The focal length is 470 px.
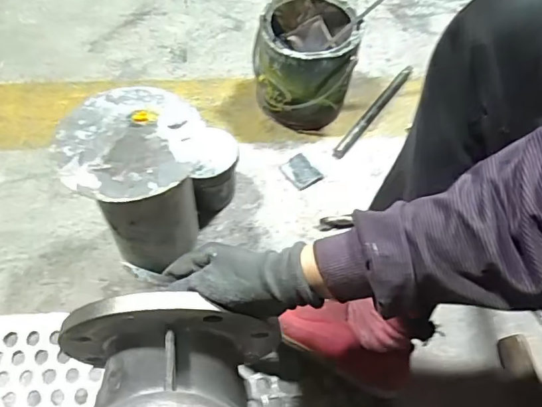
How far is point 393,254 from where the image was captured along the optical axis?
1.139 feet

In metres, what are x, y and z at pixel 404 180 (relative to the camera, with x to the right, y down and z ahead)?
(0.128, -0.022, 0.445)

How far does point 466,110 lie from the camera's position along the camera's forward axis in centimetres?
37.0

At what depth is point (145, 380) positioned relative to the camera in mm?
419

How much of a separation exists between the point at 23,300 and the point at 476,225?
559mm

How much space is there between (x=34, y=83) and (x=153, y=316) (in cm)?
60.0

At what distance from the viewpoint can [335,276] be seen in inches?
14.65

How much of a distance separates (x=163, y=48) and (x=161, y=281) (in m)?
0.58

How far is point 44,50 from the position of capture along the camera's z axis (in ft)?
2.79

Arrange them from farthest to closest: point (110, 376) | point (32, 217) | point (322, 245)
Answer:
point (32, 217), point (110, 376), point (322, 245)

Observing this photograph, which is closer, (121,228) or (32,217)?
(121,228)

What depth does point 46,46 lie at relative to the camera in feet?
2.81

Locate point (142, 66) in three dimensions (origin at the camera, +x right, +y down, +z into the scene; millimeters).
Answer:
(-232, -248, 841)

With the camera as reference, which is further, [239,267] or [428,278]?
[239,267]

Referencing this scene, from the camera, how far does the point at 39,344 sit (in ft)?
1.89

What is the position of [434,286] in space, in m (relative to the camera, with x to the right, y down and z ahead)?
(0.124, 0.063, 0.353)

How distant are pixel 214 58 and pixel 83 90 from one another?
242 mm

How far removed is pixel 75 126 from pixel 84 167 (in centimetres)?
5.6

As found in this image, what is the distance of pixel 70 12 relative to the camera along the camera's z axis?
2.979 ft

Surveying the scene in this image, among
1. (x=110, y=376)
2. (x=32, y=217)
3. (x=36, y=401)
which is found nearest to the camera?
(x=110, y=376)

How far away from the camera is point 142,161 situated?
0.48 m

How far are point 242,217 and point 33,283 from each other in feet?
0.97

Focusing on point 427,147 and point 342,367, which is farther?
point 342,367
